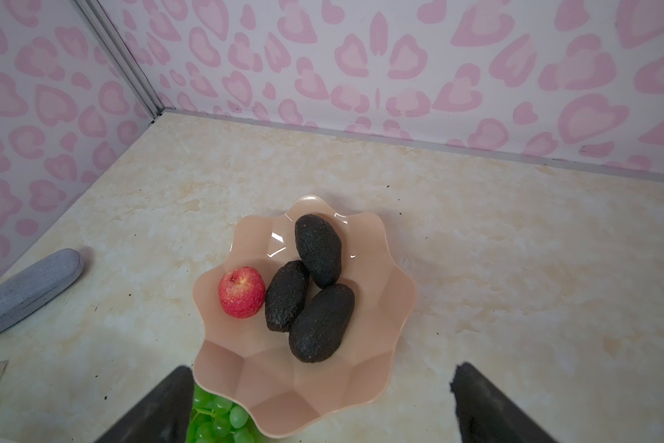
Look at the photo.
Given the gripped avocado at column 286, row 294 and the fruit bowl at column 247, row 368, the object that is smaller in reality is the gripped avocado.
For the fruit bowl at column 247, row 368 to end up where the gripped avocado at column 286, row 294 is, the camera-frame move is 41 millimeters to the right, 73 millimeters up and 17 millimeters forward.
